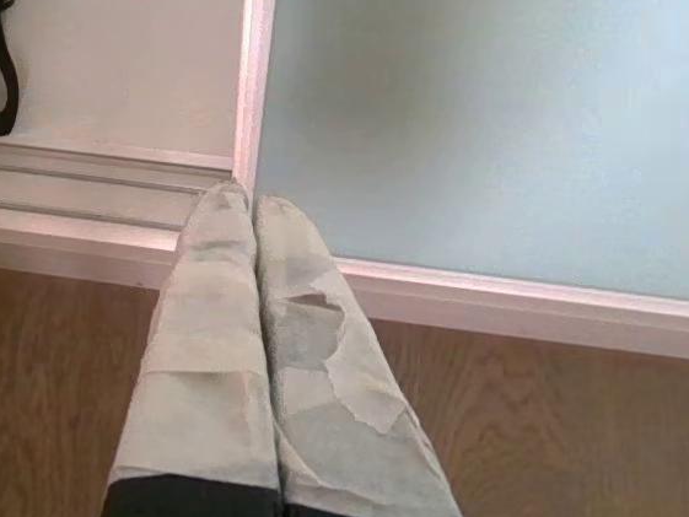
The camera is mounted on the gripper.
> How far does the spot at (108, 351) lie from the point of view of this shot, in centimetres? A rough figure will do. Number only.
72
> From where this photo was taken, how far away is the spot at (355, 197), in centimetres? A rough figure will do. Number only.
63
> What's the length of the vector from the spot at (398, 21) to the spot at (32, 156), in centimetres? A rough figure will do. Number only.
41
